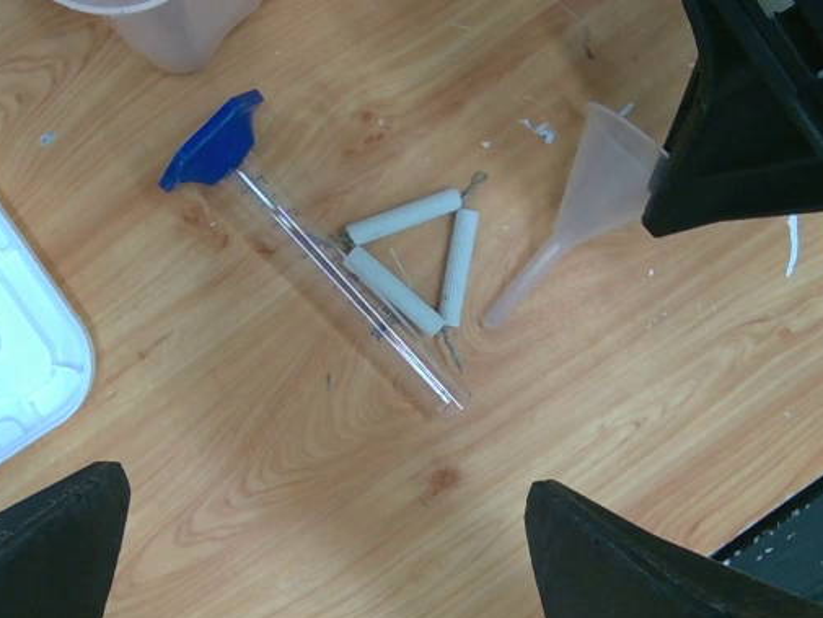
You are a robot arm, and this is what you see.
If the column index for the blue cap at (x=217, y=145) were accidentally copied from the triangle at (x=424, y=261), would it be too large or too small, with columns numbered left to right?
Too large.
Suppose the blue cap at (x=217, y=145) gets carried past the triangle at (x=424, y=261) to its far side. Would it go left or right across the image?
Right.
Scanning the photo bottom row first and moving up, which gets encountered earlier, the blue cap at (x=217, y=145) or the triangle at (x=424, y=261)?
The triangle.
